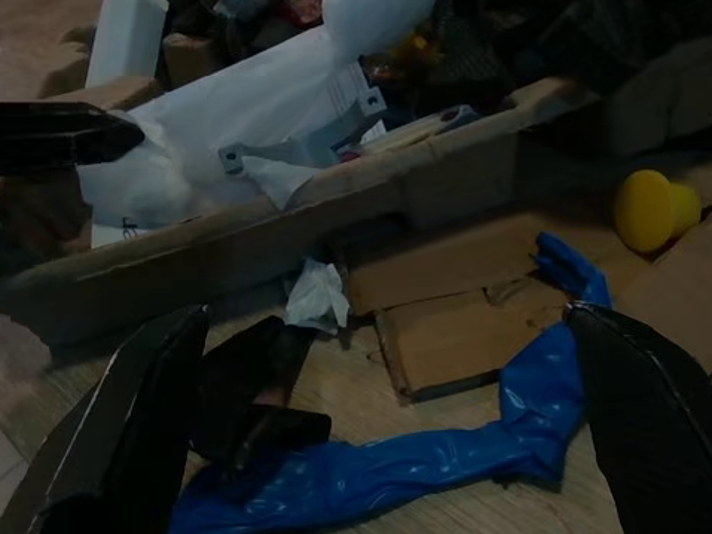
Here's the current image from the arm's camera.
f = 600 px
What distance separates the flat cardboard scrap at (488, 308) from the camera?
Approx. 0.216 m.

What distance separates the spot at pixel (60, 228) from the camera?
Approx. 0.268 m.

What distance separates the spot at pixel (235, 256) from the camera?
Approx. 0.236 m.

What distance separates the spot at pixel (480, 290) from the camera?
Approx. 0.222 m.

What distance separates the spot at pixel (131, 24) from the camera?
Approx. 0.363 m.

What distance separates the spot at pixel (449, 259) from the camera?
Approx. 0.238 m.

